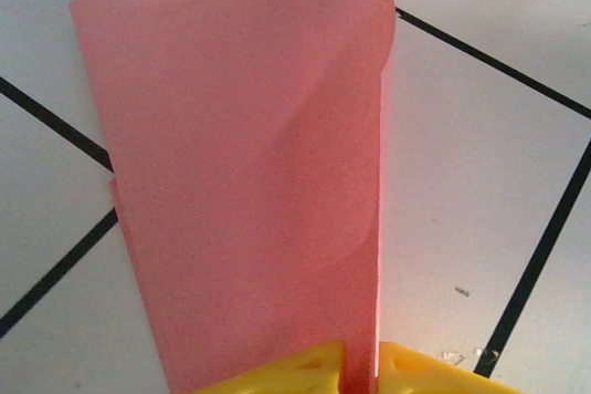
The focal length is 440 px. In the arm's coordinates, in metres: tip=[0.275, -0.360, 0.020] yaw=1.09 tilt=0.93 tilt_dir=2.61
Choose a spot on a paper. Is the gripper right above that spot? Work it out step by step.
Paper: at (236, 85)
Going straight down, the gripper lands at: (354, 369)
Offset right in the picture: about -0.036 m
Offset up in the picture: about 0.078 m
Picture right, in the arm's axes = (cos(yaw), sin(yaw)) = (cos(1.09), sin(1.09)) = (0.462, 0.887)
Picture up, in the arm's axes = (-sin(yaw), cos(yaw)) = (-0.887, 0.462)
Move = offset right * picture right + offset up * picture up = -0.036 * (0.462, 0.887) + 0.078 * (-0.887, 0.462) = (-0.086, 0.004) m
Target = tip + move = (0.275, -0.360) + (-0.086, 0.004) = (0.189, -0.356) m
Length of the move = sqrt((-0.086)^2 + 0.004^2) = 0.086 m
Lined up (within 0.02 m)? 0.086 >= 0.02, so no
